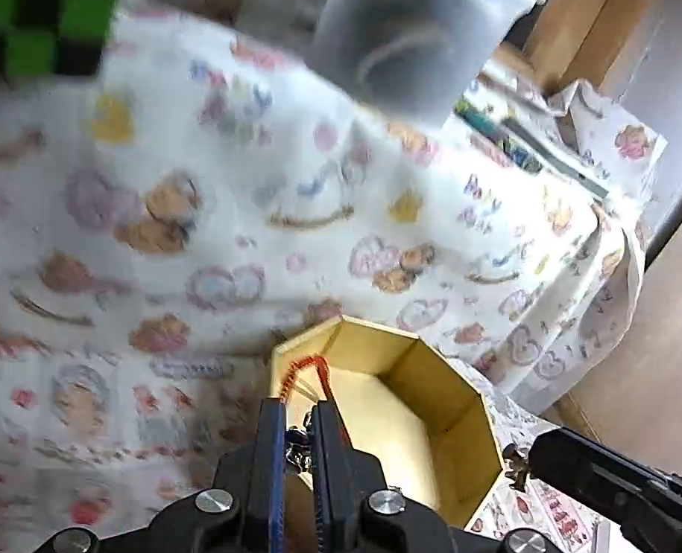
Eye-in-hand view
Operator: distance from camera to the point at (637, 179)?
Robot: About 33 cm from the camera.
Operator: Depth estimate for the point at (477, 205), please.
Robot: I'd say 22 cm.
Operator: Which lies at a shorter distance from the camera: the point at (531, 155) or the point at (423, 177)?
Robot: Closer: the point at (423, 177)
Operator: What's the depth of the point at (64, 199) in this frame?
Robot: It's about 14 cm away.
